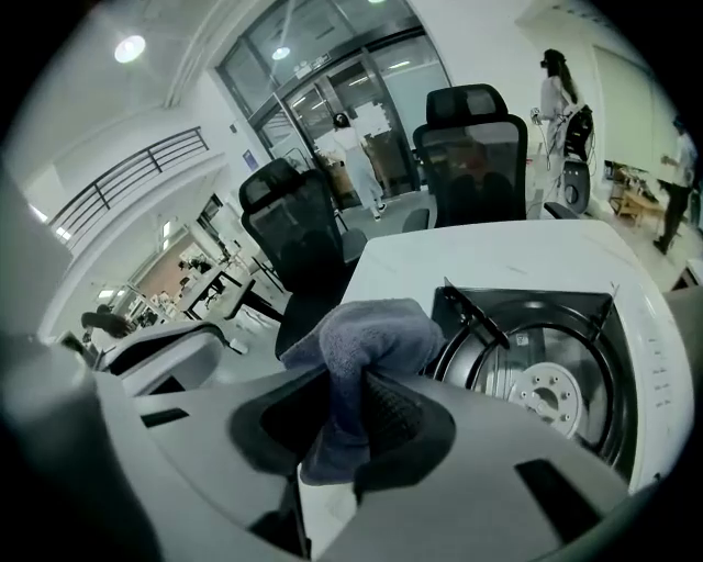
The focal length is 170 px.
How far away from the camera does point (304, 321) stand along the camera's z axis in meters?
0.79

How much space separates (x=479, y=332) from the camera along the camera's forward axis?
0.385ft

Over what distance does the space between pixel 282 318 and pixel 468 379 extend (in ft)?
2.92

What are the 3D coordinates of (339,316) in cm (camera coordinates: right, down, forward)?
(-0.6, 2.1, 11.0)

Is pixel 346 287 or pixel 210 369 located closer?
pixel 210 369

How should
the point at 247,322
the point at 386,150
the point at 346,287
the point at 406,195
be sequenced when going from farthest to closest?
the point at 406,195 → the point at 386,150 → the point at 247,322 → the point at 346,287

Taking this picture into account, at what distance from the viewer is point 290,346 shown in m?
0.71

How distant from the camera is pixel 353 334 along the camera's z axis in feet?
0.32

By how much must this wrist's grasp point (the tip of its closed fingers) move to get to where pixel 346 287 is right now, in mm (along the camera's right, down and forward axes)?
(-2, -45, 730)

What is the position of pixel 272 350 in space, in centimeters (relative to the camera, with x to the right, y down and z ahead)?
(-69.1, 60.0, 139.5)

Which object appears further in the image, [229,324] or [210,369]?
[229,324]

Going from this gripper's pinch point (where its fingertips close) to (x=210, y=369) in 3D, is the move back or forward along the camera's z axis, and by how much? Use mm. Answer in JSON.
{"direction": "back", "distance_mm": 28}

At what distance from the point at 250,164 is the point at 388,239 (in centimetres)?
397.7

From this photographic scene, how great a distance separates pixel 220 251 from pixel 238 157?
3.59 meters

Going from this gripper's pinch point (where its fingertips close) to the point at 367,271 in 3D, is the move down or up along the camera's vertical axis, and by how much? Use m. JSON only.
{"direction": "up", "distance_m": 0.085}

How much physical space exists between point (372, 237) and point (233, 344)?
6.616 ft

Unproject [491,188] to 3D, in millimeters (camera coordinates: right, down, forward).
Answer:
(640, -435, 541)

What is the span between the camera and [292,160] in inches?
100.94

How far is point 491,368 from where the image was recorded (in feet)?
0.31

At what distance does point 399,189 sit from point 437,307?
3130mm

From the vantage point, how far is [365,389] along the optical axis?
90mm

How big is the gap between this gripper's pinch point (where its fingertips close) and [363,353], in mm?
25

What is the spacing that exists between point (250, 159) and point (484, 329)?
4241mm

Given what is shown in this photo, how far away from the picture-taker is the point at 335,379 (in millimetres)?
91

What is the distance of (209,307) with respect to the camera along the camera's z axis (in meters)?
2.90

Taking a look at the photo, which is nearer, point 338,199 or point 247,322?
point 247,322

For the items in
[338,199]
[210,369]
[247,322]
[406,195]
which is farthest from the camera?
[338,199]
